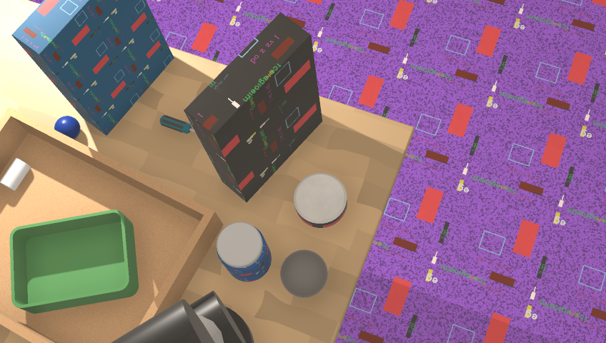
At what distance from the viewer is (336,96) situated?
7.232ft

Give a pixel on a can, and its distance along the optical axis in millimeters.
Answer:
(320,200), 1236 millimeters

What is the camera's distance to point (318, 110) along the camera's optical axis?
126.5 cm

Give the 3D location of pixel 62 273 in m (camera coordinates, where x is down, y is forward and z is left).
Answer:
(0.165, 1.259, 0.389)

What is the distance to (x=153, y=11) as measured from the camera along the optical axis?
2345 millimetres

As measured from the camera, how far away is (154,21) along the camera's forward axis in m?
1.256

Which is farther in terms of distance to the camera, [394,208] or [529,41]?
[529,41]

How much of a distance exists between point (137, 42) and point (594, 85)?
1406 millimetres

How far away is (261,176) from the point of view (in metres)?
1.252

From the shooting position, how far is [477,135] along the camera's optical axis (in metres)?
2.134

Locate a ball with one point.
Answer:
(68,126)

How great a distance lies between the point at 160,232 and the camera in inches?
50.08

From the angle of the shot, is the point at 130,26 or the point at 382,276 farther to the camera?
the point at 382,276

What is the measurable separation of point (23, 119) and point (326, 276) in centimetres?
56.0

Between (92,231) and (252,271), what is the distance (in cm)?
29.3

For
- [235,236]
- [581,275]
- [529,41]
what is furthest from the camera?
[529,41]

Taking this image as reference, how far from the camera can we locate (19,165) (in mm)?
1301

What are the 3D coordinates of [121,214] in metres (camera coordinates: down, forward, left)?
(0.067, 1.231, 0.287)

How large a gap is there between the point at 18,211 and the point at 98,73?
28.8 centimetres
